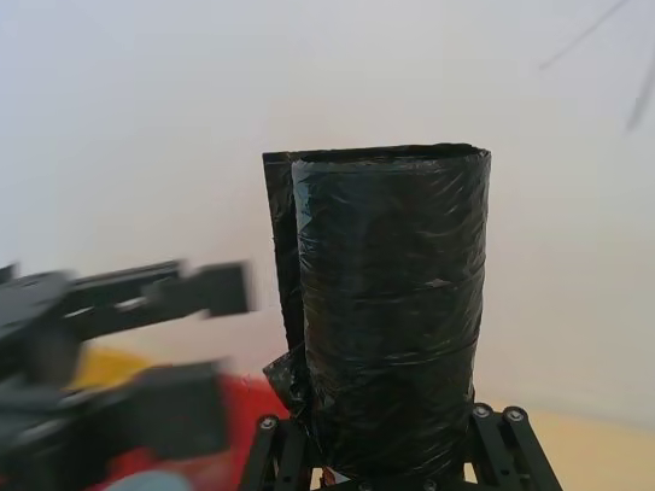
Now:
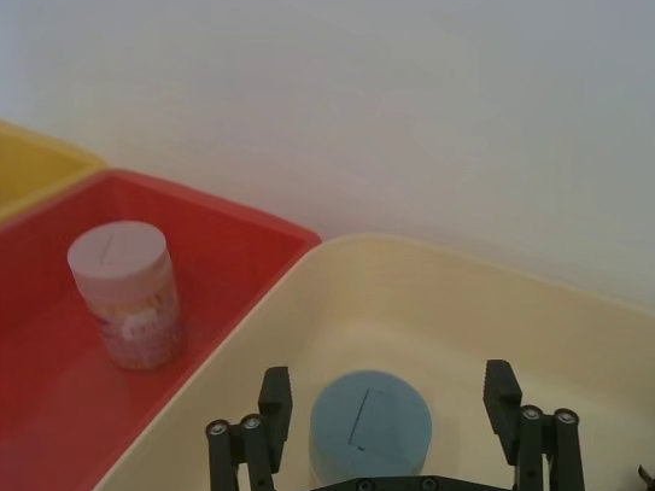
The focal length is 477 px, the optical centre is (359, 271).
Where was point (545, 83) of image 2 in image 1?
[542, 273]
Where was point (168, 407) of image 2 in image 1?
out of view
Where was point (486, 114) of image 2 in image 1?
[505, 295]
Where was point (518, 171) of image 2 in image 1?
[533, 332]
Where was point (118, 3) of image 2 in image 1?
[223, 238]
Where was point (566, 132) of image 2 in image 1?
[561, 302]
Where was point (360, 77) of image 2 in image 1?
hidden
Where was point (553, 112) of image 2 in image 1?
[550, 290]
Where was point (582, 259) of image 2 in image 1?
[592, 394]
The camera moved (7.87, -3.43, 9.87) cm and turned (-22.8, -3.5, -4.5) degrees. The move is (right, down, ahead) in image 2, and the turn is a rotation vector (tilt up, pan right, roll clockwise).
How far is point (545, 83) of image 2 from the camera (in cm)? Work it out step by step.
Same point in image 1: (542, 273)
Lens distortion: small
With the camera's turn undone = (542, 273) rotated by (22.8, 3.5, 4.5) degrees = (600, 88)
Parallax in x = 600 - 545 = 55 px
Pixels from centre = 600 - 359 = 241 px
Depth = (focal length * move right - pixels from centre * move ahead) / parallax = (477 * 7.87 - 241 * 9.87) / 55 = (3753.99 - 2378.67) / 55 = 1375.32 / 55 = 25.0 cm
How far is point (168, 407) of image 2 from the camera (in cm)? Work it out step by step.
Same point in image 1: out of view, so can't triangulate
Depth by eye ≈ 19.7 cm
